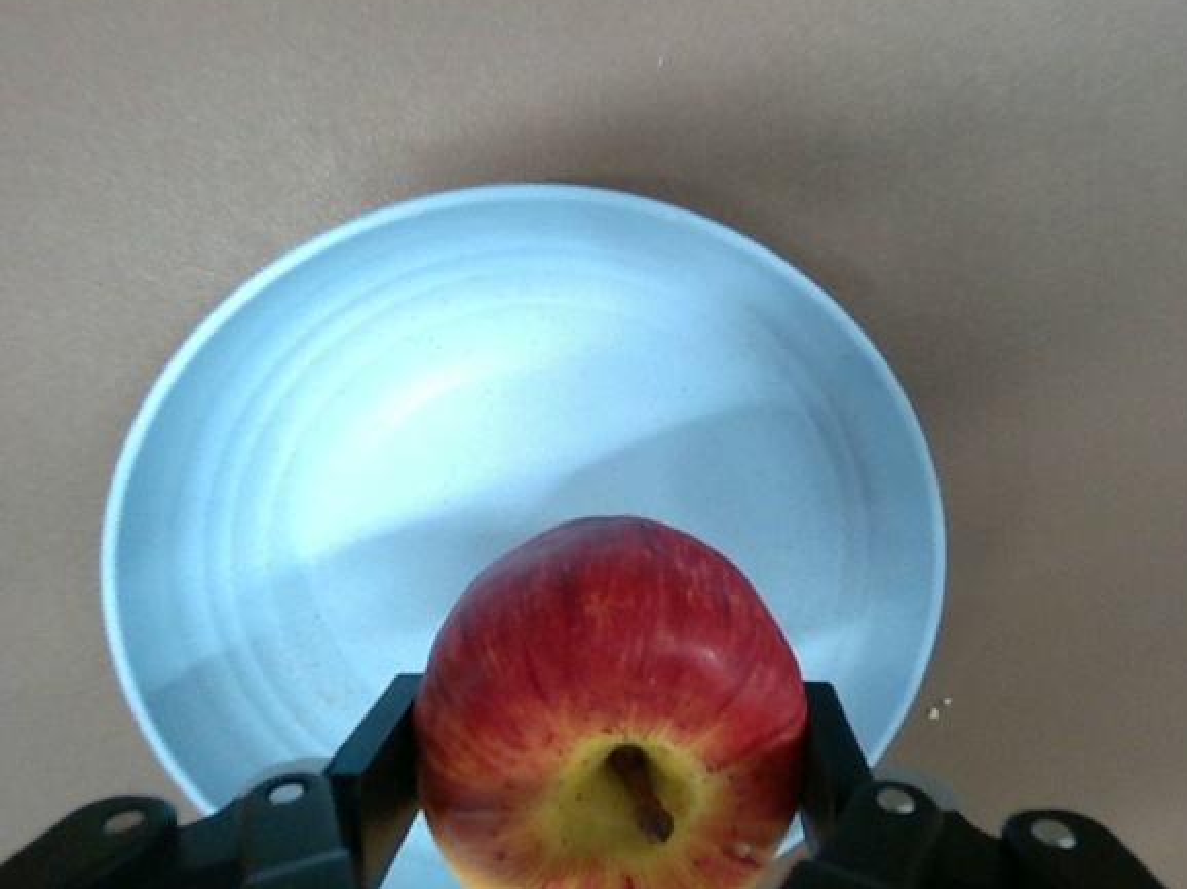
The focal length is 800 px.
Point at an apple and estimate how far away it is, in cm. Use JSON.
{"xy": [613, 709], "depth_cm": 11.9}
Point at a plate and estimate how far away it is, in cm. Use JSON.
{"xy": [477, 368], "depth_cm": 19.5}
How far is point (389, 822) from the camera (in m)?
0.129
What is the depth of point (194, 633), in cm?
19.5
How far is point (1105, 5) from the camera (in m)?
0.194
